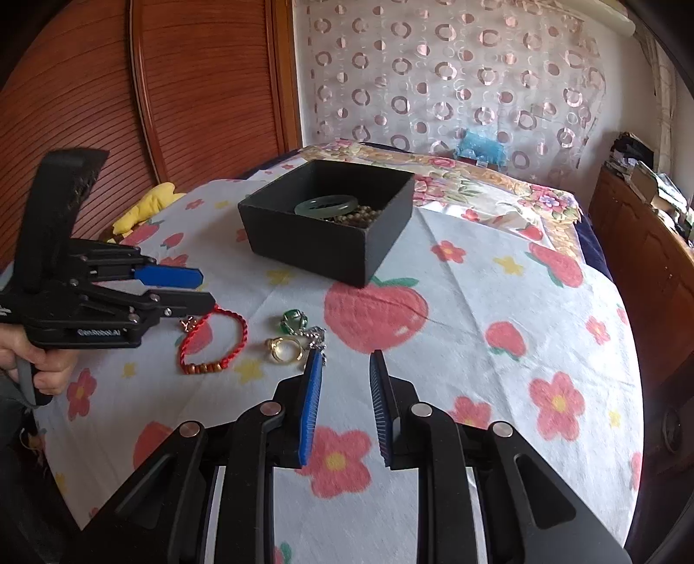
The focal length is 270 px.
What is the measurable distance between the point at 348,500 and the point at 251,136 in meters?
1.314

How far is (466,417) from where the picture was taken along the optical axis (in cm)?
13.7

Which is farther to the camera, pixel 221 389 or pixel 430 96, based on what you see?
pixel 430 96

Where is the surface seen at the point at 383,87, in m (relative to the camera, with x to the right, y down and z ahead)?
(0.278, -1.523, 1.551)

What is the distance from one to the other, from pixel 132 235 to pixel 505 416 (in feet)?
1.679

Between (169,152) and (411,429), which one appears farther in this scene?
(169,152)

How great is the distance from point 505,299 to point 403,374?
0.117 metres

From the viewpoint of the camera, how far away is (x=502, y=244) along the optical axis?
0.833 ft

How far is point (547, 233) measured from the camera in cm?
76.2

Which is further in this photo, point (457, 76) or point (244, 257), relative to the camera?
point (457, 76)

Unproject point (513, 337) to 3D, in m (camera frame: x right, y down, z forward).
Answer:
(0.128, 0.035, 0.173)

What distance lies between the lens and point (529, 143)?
4.357 feet

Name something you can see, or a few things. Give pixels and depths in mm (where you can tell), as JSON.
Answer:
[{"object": "yellow plush toy", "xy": [143, 208], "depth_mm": 505}, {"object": "red bracelet", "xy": [213, 343]}]

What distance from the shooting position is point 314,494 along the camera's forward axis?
0.112 m

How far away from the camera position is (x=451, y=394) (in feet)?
0.489

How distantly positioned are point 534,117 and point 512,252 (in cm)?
186.3

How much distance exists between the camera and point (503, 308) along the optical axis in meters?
0.193

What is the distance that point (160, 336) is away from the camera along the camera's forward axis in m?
0.187
